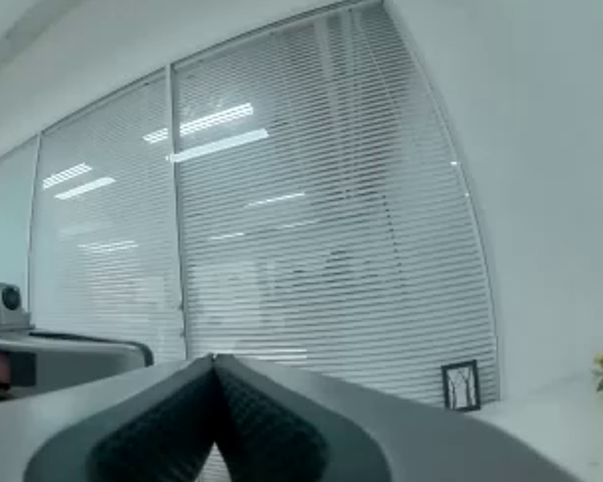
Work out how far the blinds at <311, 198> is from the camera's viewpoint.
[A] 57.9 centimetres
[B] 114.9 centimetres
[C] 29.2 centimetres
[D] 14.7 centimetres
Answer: B
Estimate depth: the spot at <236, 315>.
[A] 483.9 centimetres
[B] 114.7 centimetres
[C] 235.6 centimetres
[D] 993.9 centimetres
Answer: B
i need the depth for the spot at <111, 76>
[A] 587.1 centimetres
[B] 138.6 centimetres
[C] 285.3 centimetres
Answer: B
